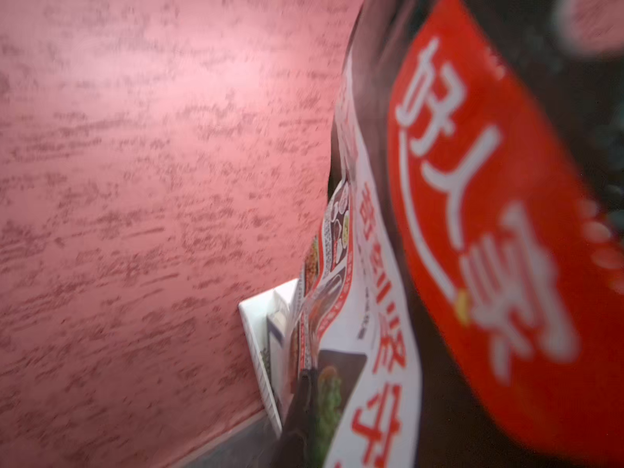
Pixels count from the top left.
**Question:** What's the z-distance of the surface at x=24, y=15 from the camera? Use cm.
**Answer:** 33.5 centimetres.

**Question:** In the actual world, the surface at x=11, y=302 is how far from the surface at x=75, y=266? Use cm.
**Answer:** 8.9 centimetres.

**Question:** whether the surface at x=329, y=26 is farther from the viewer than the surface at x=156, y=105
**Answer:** Yes.

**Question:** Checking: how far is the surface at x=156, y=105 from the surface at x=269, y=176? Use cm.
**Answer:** 21.3 centimetres.

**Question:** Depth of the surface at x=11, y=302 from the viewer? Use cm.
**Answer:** 39.9 centimetres.

